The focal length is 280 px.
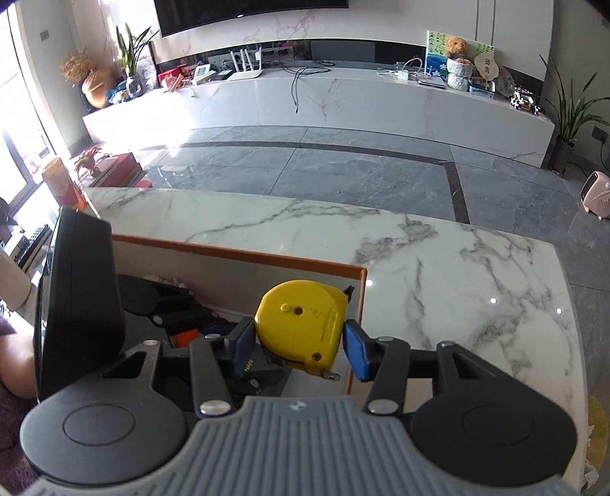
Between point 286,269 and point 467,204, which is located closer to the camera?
point 286,269

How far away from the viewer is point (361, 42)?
1265 millimetres

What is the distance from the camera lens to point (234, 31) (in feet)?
4.338

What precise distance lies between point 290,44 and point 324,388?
5.816ft

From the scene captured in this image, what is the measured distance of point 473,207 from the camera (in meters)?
0.998

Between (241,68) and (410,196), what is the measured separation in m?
1.300

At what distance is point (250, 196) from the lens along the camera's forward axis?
470 mm

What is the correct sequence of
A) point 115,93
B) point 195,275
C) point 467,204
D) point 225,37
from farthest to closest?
point 115,93
point 225,37
point 467,204
point 195,275

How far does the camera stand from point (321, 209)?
0.429 metres

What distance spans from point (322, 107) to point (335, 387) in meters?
1.469

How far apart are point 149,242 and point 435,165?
4.230 feet

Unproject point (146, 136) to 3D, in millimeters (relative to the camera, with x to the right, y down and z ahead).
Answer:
(-1156, -894, 1776)

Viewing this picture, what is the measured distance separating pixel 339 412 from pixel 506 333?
325mm

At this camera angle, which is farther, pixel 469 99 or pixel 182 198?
pixel 469 99

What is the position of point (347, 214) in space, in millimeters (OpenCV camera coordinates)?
(69, -61, 418)

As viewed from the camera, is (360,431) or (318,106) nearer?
(360,431)

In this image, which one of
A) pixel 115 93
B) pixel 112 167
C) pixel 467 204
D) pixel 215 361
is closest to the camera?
pixel 215 361

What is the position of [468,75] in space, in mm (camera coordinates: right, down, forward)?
(864, -936, 1066)

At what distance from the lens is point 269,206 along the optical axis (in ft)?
1.462

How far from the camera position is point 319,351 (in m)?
0.128

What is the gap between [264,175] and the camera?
48.72 inches

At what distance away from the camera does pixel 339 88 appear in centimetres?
128.4

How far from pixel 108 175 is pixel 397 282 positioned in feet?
3.130
